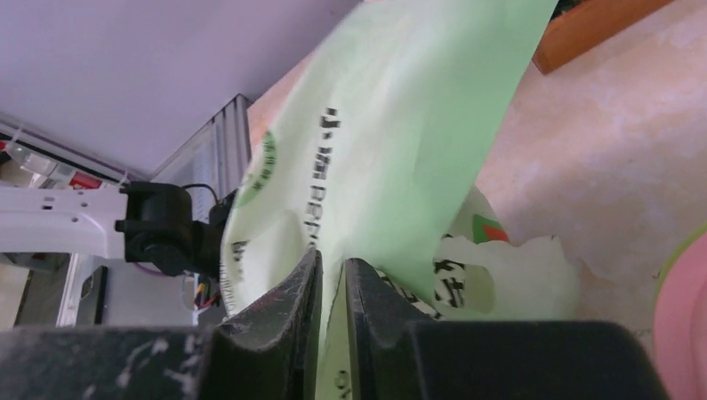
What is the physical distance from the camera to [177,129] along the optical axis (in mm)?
708

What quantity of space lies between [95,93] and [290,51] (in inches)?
12.82

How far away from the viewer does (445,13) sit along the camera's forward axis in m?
0.133

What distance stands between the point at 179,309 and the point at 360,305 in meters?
0.531

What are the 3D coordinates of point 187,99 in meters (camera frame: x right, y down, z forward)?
(-0.291, -0.176, 0.664)

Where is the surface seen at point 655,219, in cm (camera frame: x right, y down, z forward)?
(20.0, 1.3, 25.5)

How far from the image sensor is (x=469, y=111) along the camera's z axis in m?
0.132

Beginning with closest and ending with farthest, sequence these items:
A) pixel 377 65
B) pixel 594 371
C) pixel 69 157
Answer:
pixel 594 371 → pixel 377 65 → pixel 69 157

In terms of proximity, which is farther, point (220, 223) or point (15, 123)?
point (15, 123)

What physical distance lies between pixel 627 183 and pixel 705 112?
0.065 m

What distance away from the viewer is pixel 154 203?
1.341ft

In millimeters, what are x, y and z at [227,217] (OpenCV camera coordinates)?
(-175, 24, 529)

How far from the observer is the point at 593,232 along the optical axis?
273 millimetres

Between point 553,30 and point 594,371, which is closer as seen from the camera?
point 594,371

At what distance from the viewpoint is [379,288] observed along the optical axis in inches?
3.98

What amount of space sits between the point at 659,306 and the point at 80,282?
36.98 inches

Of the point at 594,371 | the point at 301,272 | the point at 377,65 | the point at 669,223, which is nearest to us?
the point at 594,371

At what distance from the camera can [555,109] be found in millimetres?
324

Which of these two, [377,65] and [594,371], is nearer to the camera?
[594,371]

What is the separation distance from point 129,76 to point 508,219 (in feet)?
1.988

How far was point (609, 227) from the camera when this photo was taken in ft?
0.882

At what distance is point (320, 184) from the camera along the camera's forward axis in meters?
0.165

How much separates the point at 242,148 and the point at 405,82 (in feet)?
1.656
